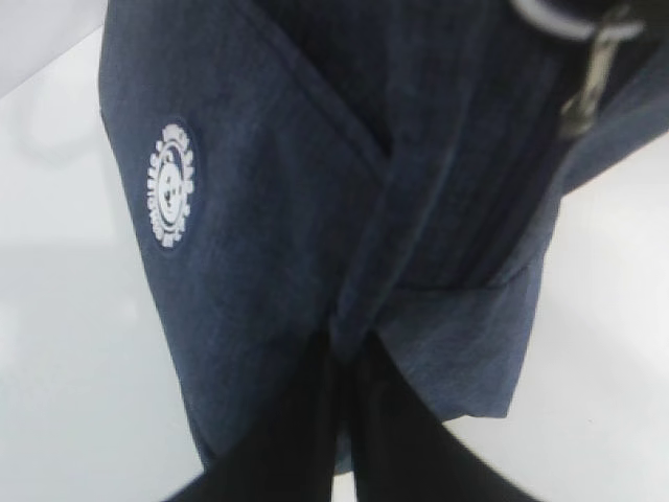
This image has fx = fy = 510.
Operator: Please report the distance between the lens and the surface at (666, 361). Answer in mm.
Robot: 223
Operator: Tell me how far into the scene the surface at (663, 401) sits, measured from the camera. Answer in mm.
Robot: 217
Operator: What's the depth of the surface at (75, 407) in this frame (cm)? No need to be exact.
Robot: 24
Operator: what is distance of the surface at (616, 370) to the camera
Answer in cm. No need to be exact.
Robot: 22
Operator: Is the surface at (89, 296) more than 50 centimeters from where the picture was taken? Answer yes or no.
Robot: no
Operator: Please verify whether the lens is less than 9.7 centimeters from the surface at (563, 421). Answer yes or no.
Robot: no
